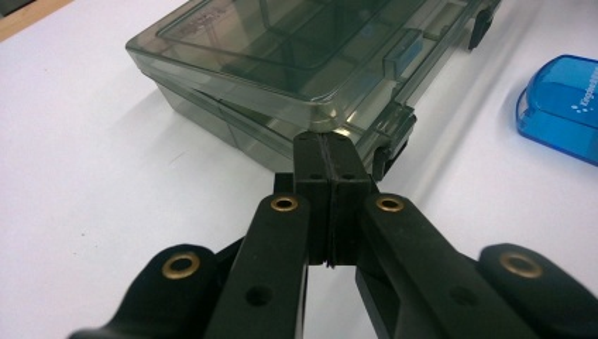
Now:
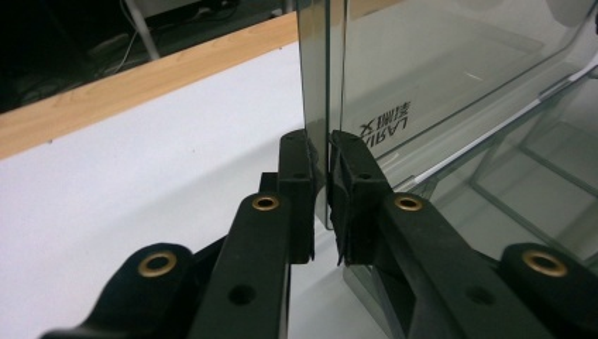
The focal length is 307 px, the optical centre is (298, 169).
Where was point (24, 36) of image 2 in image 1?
out of view
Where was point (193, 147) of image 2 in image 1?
[49, 68]
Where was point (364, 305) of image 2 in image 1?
[196, 122]
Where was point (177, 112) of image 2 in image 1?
[27, 47]
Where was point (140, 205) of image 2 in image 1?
[7, 119]
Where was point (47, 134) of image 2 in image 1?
out of view
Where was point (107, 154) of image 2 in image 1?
out of view
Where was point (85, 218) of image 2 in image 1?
out of view
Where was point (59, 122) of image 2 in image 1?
out of view
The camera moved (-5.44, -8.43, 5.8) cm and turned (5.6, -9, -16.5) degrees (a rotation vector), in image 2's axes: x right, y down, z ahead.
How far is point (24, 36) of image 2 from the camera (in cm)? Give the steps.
In image 1: out of view, so can't triangulate
Depth ≈ 115.7 cm
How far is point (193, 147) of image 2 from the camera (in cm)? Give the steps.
In image 1: (49, 68)
Lens distortion: small
Without the rotation = (49, 68) rotated by (-5.6, 9, 16.5) degrees = (155, 57)
Disparity in y = 57 - 147 = -90 px
Pixels from centre = 57 - 169 = -112 px
Depth = (focal length * move down - pixels from centre * move ahead) / disparity = (307 * (-8.43) - (-112) * 5.8) / (-90) = (-2588.01 - (-649.6)) / (-90) = -1938.41 / (-90) = 21.5 cm
